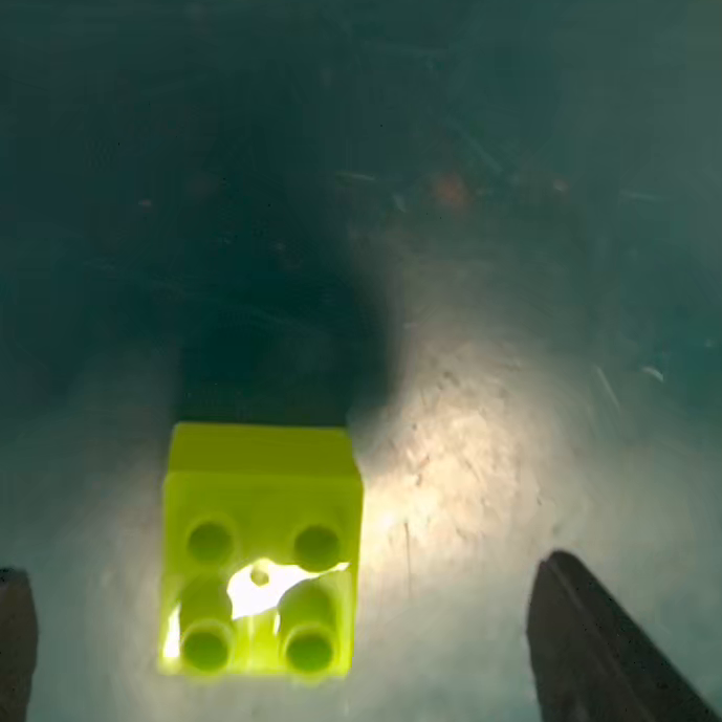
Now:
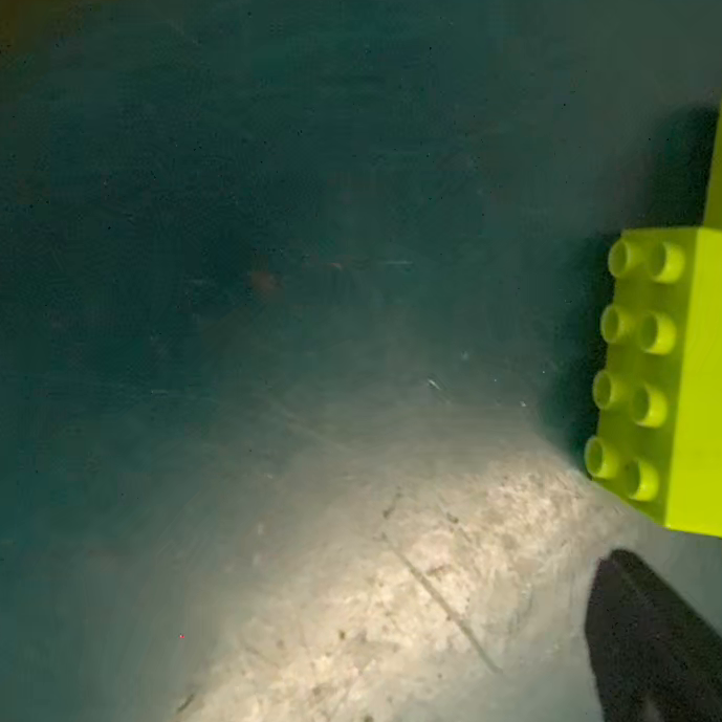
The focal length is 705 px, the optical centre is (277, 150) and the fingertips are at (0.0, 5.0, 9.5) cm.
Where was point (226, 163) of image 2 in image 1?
[424, 8]
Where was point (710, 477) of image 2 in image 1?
out of view
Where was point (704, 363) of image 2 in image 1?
out of view
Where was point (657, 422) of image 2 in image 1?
out of view
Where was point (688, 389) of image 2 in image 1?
out of view
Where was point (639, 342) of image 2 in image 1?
out of view
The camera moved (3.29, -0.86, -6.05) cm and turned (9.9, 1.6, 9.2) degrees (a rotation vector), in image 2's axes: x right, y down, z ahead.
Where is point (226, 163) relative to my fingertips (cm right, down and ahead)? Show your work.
Same point in image 1: (424, 8)
Lens distortion: small
Without the rotation = (424, 8) rotated by (-9.9, -1.6, -9.2) degrees = (386, 112)
Shift in x = 386 - 226 = 160 px
Pixels from centre = 386 - 277 = 109 px
Depth = (focal length · move right - pixels from centre · move ahead) / shift = (705 · 3.29 - 109 · (-6.05)) / 160 = (2319.45 - (-659.45)) / 160 = 2978.9 / 160 = 18.6 cm
Right of the camera = (x - centre x) · depth / focal length = (226 - 277) · 18.6 / 705 = -1.3 cm
Down from the camera = (y - centre y) · depth / focal length = (163 - 150) · 18.6 / 705 = 0.3 cm
From the fingertips = (right, down, depth) - fingertips = (-1.3, 0.3, 18.6) - (0.0, 5.0, 9.5) = (-1.3, -4.7, 9.1) cm
Between the fingers? no
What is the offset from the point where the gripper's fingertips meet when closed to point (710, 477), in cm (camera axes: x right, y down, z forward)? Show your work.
Same point in image 1: out of view, so can't triangulate
Depth by eye ≈ 16.1 cm
Right of the camera ≈ 9.9 cm
Down from the camera ≈ 7.0 cm
From the fingertips = (right, down, depth) - fingertips = (9.9, 7.0, 16.1) - (0.0, 5.0, 9.5) = (9.9, 2.0, 6.6) cm
Between the fingers? no
